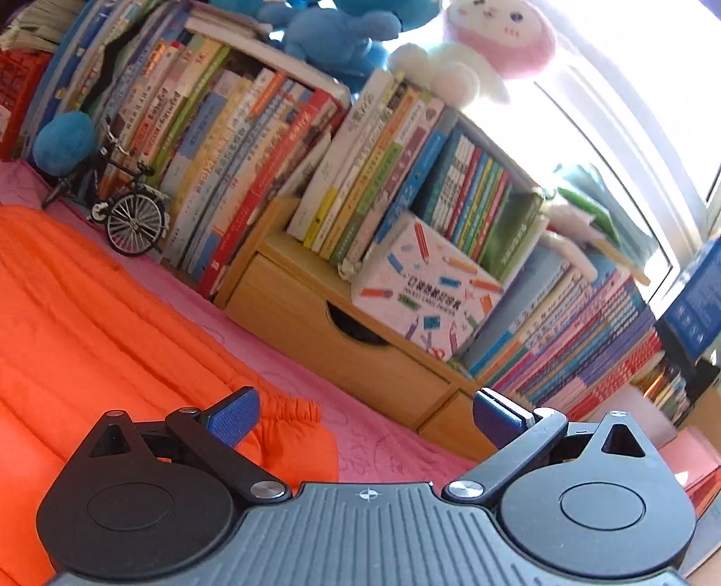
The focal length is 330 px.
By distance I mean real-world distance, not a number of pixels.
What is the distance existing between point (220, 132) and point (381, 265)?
0.690 feet

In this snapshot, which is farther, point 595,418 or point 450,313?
point 595,418

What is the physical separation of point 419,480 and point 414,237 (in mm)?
225

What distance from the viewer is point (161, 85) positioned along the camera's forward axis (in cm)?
23.8

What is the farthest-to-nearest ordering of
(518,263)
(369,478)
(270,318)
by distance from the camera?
1. (518,263)
2. (270,318)
3. (369,478)

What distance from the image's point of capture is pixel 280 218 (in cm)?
30.1

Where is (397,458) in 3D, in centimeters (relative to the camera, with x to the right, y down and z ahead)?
(2.8, 14.2, 30.1)

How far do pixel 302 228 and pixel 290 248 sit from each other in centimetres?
4.1

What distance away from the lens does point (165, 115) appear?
0.25 m

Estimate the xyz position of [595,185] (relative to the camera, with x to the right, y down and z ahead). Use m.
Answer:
(0.298, -0.164, 0.348)

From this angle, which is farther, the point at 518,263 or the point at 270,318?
the point at 518,263

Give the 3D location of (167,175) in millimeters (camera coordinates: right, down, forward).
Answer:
(-214, -143, 292)

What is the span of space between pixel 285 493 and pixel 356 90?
13.90 inches

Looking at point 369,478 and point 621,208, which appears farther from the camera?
point 621,208

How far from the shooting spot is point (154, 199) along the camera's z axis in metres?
0.28

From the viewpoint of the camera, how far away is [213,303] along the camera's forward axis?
0.30 meters

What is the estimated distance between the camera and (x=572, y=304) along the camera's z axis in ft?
1.06

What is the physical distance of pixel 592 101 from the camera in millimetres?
369

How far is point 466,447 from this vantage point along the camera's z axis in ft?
1.16

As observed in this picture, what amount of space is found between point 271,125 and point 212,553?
0.32 m

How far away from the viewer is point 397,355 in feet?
1.03

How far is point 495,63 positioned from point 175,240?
1.337 feet

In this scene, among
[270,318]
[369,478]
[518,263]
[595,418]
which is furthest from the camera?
[595,418]
